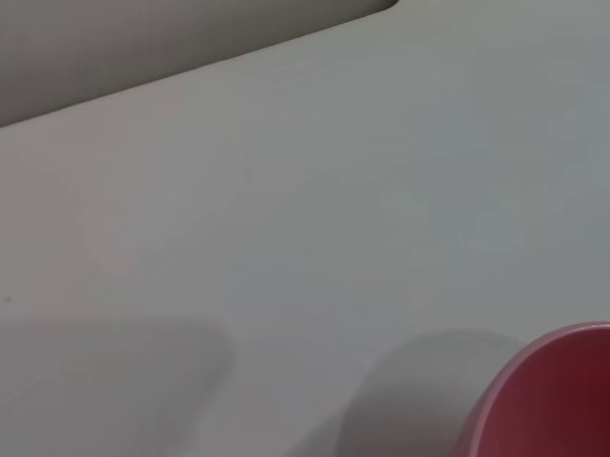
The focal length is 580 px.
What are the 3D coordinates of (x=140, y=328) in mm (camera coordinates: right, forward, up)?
(-64, 236, -40)

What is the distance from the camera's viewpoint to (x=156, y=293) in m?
0.246

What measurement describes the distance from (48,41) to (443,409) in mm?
250

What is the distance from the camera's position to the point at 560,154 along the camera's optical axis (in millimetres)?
347

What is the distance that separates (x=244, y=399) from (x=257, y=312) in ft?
0.125

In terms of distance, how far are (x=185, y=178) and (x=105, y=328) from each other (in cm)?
8.4

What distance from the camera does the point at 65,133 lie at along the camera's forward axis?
0.931 ft

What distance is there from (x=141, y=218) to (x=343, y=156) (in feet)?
0.367

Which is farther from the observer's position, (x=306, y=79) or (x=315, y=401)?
(x=306, y=79)

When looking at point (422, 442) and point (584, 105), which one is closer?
point (422, 442)

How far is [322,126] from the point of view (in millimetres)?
322

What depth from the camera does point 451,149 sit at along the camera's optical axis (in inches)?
13.03

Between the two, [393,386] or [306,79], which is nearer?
[393,386]

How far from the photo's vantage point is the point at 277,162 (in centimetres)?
30.0

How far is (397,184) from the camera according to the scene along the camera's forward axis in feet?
1.009

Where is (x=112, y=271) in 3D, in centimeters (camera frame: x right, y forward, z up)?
(-7.9, 24.7, -1.7)

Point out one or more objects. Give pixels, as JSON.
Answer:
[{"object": "pink bowl", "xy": [553, 394]}]

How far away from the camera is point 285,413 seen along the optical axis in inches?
8.96
